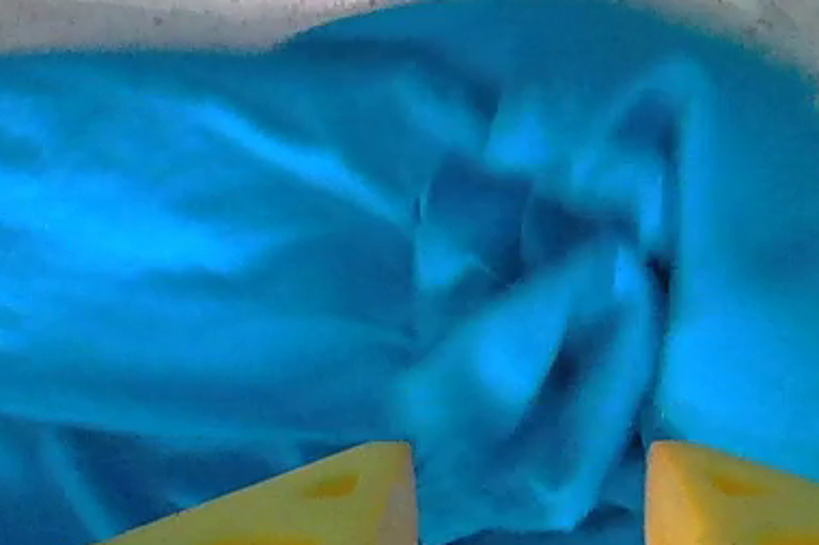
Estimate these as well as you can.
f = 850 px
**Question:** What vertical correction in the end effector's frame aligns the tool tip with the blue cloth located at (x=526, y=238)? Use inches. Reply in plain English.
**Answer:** You'd move 2.7 in down.

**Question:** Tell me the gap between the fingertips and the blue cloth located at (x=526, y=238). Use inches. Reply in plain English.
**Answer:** approx 7.1 in

